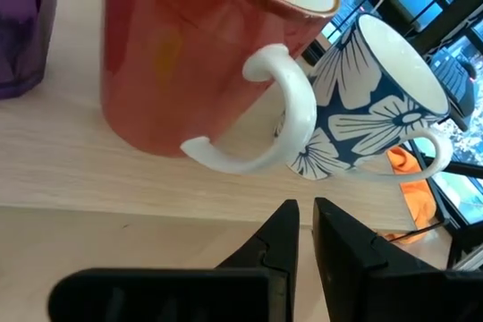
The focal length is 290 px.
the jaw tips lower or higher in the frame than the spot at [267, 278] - Higher.
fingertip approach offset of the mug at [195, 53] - 1.9 cm.
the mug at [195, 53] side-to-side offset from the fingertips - Left 3.9 cm.
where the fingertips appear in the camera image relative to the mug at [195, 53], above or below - Below.
